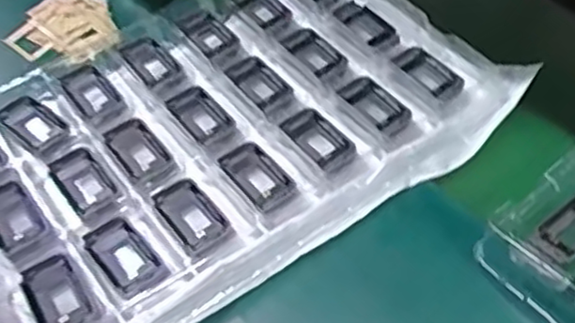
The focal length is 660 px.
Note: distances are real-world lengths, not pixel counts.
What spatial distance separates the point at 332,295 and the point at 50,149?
25.7 centimetres

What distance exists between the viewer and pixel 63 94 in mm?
642

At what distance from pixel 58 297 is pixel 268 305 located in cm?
14.1

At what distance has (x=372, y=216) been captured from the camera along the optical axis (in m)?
0.547

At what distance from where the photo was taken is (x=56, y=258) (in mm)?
520

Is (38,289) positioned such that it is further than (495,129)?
No

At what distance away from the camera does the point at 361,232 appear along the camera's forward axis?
540 millimetres

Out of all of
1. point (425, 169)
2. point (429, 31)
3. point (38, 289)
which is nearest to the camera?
point (38, 289)

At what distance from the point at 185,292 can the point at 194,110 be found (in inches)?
7.33

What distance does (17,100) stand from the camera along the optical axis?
628 millimetres

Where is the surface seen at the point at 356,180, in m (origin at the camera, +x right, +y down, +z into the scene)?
(0.057, 0.016, 0.544)

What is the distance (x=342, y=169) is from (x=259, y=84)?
13.3 cm

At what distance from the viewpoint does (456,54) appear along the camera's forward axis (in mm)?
627

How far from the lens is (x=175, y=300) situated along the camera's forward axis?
1.601 ft

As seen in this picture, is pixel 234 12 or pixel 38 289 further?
pixel 234 12

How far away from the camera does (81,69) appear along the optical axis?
64.8 cm

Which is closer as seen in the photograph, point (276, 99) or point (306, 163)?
point (306, 163)

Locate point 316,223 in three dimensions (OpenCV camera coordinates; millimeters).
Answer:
(24, 49, 530)

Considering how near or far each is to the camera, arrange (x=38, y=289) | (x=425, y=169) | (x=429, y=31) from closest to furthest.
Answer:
(x=38, y=289) < (x=425, y=169) < (x=429, y=31)

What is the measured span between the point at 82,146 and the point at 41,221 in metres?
0.078

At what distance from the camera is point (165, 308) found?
486 mm

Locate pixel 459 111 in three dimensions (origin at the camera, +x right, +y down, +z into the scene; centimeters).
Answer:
(15.3, -4.6, 58.0)

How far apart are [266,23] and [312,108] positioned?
0.123 metres
